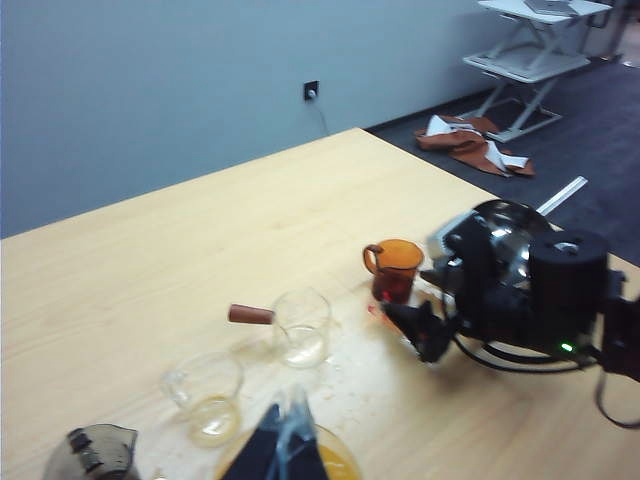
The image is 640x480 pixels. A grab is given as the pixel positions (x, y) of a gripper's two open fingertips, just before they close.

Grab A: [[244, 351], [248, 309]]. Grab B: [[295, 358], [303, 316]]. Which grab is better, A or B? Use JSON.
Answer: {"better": "A", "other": "misses"}

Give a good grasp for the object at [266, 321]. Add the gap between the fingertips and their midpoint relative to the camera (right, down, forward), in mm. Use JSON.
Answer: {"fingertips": [[219, 338], [280, 319]], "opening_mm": 67, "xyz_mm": [-83, 94, 486]}

